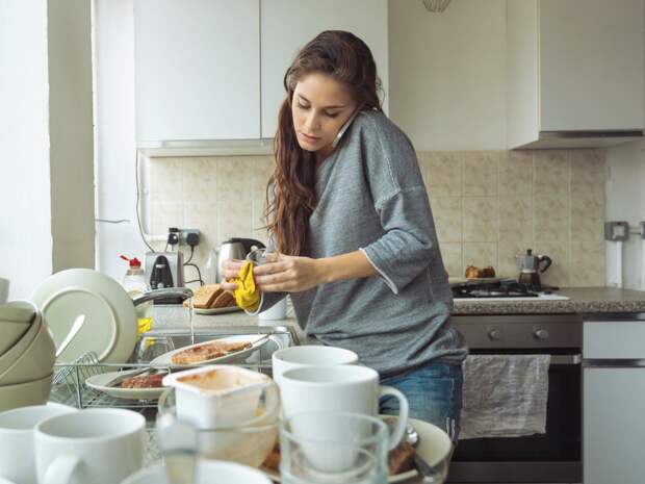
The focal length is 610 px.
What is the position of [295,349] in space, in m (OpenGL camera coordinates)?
(-0.03, -0.11, -0.63)

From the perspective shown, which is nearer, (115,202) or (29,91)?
(29,91)

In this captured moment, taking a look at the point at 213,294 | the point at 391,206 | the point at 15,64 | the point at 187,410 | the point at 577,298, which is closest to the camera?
the point at 187,410

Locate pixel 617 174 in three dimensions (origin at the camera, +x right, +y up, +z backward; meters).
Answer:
(1.32, 0.30, -2.70)

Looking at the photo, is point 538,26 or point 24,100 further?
point 538,26

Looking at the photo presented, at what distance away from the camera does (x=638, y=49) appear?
2365 millimetres

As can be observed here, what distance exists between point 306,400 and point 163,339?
0.69 metres

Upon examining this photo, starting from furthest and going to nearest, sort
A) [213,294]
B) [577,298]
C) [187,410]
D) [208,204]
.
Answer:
[208,204]
[577,298]
[213,294]
[187,410]

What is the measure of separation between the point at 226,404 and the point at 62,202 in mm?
1124

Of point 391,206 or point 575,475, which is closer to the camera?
point 391,206

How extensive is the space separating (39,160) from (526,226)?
210 cm

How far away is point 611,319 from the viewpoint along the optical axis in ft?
6.97

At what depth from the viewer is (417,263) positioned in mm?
1069

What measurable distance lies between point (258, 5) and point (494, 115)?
3.83 ft

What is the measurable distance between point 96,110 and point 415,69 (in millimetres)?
1478

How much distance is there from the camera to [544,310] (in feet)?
6.94

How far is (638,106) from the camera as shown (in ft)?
7.77

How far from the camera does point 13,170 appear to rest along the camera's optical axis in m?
1.34

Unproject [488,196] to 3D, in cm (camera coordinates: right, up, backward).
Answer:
(75, 21, -275)

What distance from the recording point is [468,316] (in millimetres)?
2129

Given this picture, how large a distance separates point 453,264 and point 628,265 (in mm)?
770

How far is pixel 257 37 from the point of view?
7.92 ft

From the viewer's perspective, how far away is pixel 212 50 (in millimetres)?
2406
